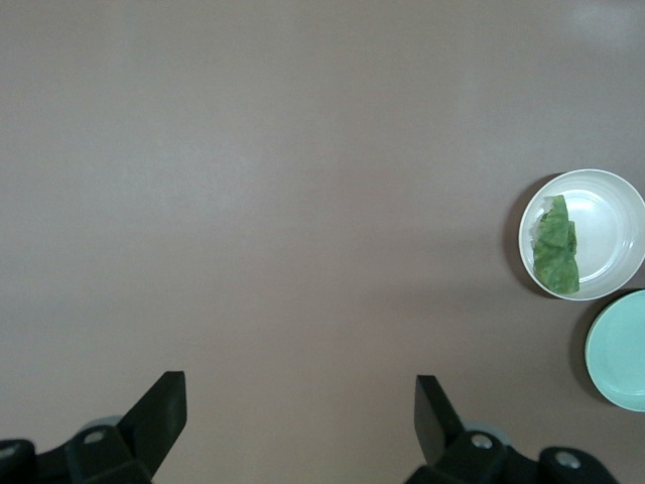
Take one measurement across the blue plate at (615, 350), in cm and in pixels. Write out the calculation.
Actual size ≈ 16.1 cm
Opposite edges: (615, 301), (615, 403)
Size in pixels = 403 - 301 = 102 px
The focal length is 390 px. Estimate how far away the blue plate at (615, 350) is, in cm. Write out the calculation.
Distance from the camera = focal length · actual size / size in pixels = 390 · 16.1 / 102 = 61.6 cm
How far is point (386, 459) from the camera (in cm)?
63.5
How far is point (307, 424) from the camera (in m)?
0.630
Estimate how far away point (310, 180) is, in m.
0.590
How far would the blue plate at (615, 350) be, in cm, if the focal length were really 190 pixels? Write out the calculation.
Distance from the camera = focal length · actual size / size in pixels = 190 · 16.1 / 102 = 30.0 cm
